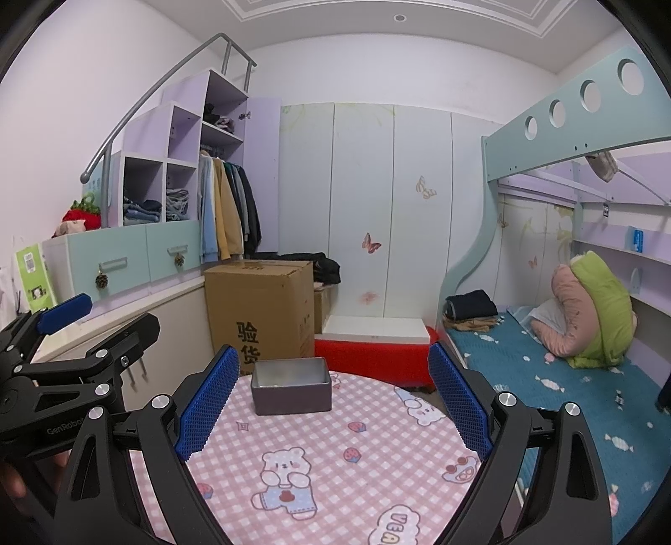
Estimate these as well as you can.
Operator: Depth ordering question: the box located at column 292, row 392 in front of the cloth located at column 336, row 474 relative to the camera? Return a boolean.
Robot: False
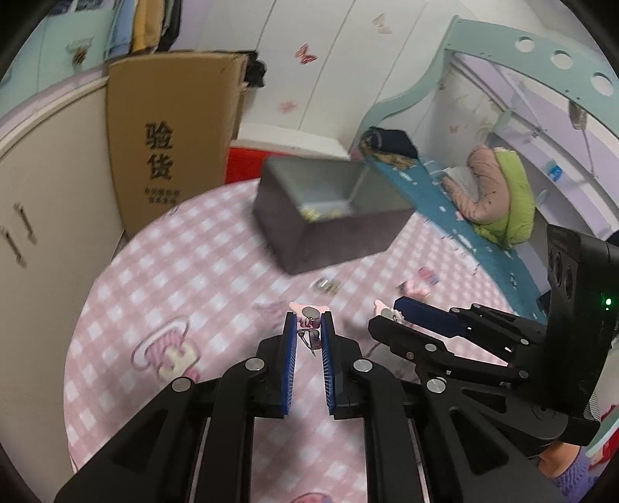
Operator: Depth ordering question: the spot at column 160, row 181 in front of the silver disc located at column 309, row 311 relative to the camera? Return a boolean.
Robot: False
